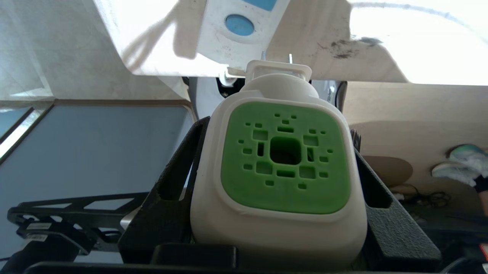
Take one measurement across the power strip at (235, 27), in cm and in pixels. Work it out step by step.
True span ≈ 6.7 cm
Opposite edges: (203, 20), (271, 36)
Span in the image = √((271 − 203)² + (36 − 20)²) = 70 px
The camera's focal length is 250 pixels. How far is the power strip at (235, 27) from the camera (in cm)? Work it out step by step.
Depth = focal length × true span / span in the image = 250 × 6.7 / 70 = 23.9 cm
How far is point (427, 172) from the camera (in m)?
1.221
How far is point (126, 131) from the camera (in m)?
1.258
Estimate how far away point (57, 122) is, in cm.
128.7
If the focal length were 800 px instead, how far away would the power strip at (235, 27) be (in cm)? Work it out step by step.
Depth = focal length × true span / span in the image = 800 × 6.7 / 70 = 76.6 cm
